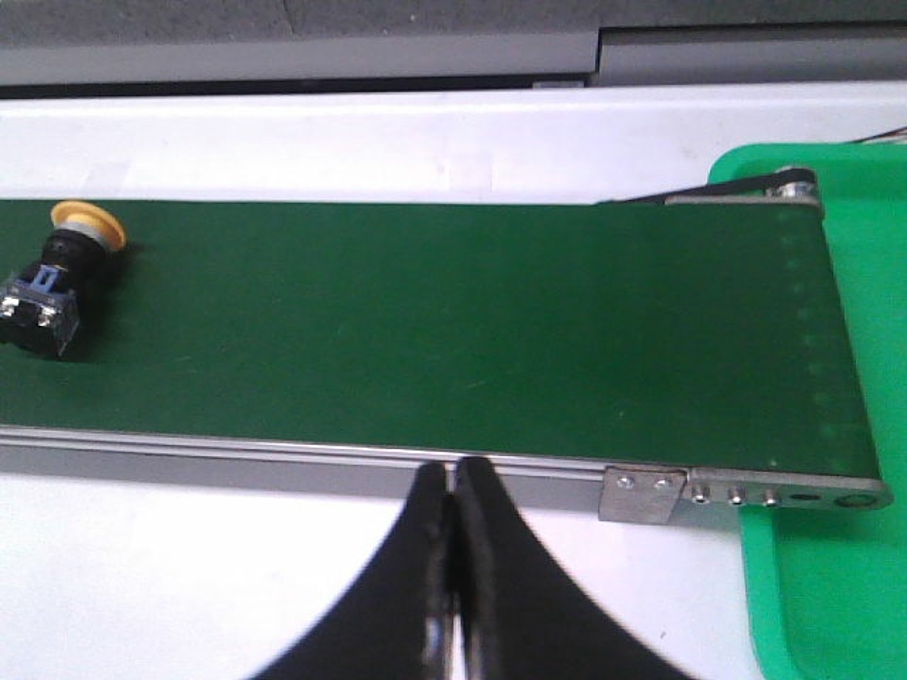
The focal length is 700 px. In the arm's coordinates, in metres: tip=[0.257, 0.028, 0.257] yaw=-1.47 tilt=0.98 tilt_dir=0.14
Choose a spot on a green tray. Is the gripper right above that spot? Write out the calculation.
Green tray: at (836, 567)
Where the gripper would land: below the picture
Gap right in the picture ≈ 0.159 m
Gap up in the picture ≈ 0.055 m
Picture right, in the arm's axes = (cos(yaw), sin(yaw)) = (cos(-1.47), sin(-1.47)) = (0.101, -0.995)
Picture up, in the arm's axes = (-sin(yaw), cos(yaw)) = (0.995, 0.101)
Move = gap right × picture right + gap up × picture up = 0.159 × (0.101, -0.995) + 0.055 × (0.995, 0.101) = (0.071, -0.153) m
Target = tip + move = (0.257, 0.028) + (0.071, -0.153) = (0.328, -0.125) m
Length of the move = √(0.071² + (-0.153)²) = 0.169 m
Lined up (within 0.02 m)? 0.169 ≥ 0.02, so no
